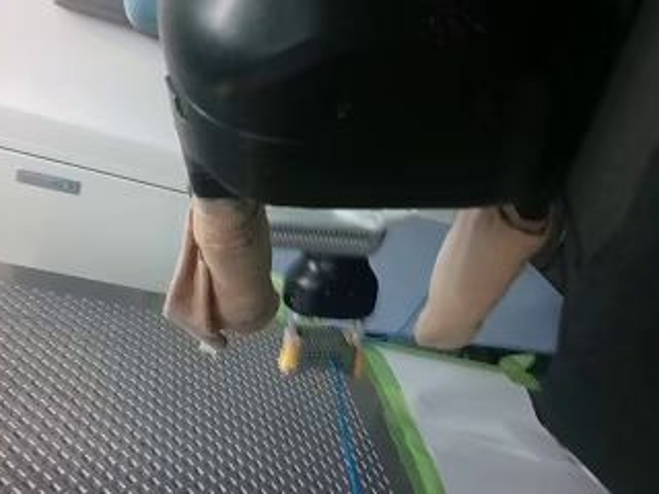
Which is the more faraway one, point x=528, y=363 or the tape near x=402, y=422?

Point x=528, y=363 is further away.

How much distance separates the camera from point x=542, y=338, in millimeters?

Estimated at 1117 mm.

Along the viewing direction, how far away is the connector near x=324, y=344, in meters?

I'd estimate 0.475 m.

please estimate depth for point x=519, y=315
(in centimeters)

Depth: 117.7 cm.

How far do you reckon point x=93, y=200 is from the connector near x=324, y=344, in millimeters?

934 mm

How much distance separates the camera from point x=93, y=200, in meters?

Its depth is about 1.262 m.

